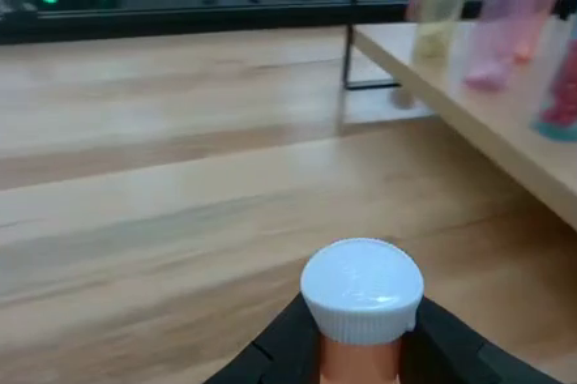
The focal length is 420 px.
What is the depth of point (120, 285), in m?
0.170
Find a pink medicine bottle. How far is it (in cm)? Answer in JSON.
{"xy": [359, 277], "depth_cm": 9.0}
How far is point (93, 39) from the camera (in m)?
0.375
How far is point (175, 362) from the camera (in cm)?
14.7
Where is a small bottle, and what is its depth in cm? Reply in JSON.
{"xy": [496, 63], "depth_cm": 22.0}
